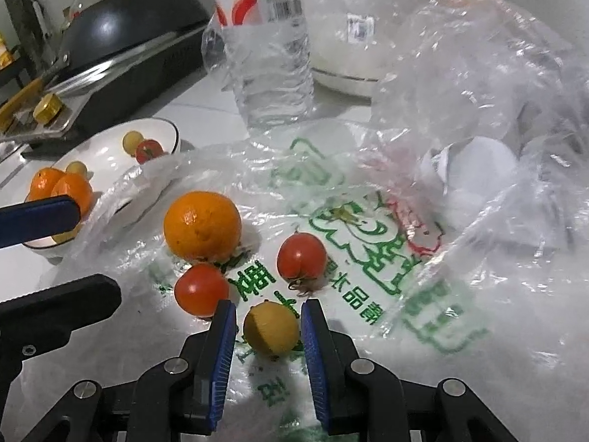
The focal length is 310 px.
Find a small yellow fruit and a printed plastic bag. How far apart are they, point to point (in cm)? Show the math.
Small yellow fruit: pixel (272, 328), depth ≈ 13.0 cm
Printed plastic bag: pixel (372, 261), depth ≈ 16.6 cm
Offset across the image ≈ 6.2 cm
Depth offset = 16.6 − 13.0 = 3.6 cm
Straight-line distance = √(offset across the image² + depth offset²) = √(6.2² + 3.6²) = 7.2 cm
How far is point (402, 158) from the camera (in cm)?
14.3
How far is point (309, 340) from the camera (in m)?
0.097
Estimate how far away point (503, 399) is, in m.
0.090
